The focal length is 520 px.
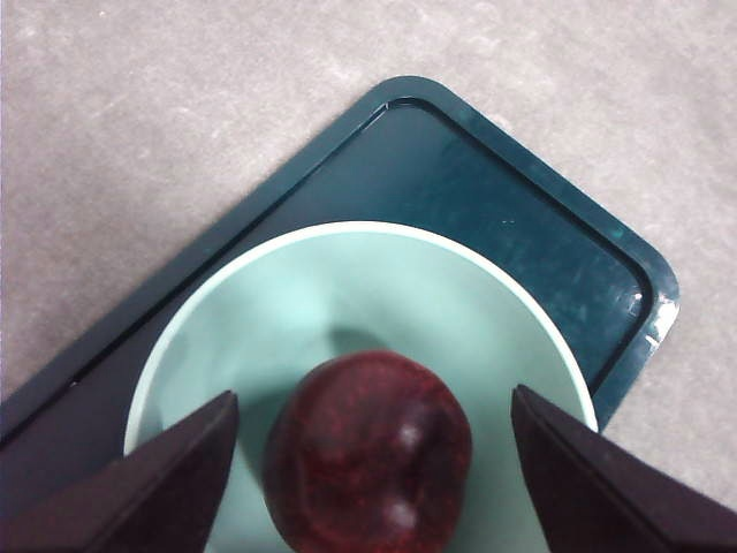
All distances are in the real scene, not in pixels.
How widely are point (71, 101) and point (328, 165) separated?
0.378ft

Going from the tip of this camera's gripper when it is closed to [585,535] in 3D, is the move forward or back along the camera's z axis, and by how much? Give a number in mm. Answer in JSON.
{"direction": "back", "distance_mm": 35}

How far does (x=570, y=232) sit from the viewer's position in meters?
0.23

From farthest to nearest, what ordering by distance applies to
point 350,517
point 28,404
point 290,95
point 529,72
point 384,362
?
point 529,72 > point 290,95 > point 28,404 > point 384,362 > point 350,517

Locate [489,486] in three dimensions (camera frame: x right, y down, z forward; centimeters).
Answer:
(3.8, 7.0, 17.5)

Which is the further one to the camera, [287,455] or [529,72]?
[529,72]

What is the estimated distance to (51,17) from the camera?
0.801 ft

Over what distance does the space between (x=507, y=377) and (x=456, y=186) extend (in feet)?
0.31

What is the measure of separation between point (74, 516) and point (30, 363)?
0.456ft

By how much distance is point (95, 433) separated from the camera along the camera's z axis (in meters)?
0.18

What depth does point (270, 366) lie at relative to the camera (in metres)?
0.19

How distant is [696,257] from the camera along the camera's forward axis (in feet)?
0.78

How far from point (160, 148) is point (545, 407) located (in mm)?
192

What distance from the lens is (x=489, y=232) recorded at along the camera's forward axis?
0.23 m

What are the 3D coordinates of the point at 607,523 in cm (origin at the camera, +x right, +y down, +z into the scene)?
(3.5, 3.8, 8.1)

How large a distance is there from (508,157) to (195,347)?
0.16 m

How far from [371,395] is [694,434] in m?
0.15

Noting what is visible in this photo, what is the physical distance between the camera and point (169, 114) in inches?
9.15

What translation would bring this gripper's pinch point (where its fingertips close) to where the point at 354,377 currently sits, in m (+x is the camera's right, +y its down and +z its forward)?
(-0.007, -0.002, 0.022)

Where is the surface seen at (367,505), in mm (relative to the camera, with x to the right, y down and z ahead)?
(-2, 55, 127)

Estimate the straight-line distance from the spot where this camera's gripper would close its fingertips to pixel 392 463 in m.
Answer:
0.02

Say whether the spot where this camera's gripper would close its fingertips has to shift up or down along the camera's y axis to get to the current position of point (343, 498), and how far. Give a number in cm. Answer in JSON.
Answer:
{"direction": "down", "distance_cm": 2.4}

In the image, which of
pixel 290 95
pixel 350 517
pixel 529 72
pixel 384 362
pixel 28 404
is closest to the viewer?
pixel 350 517

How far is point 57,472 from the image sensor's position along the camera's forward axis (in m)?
0.17

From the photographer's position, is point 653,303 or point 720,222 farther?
point 720,222

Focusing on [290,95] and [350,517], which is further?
[290,95]

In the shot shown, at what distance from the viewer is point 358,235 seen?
0.16 meters
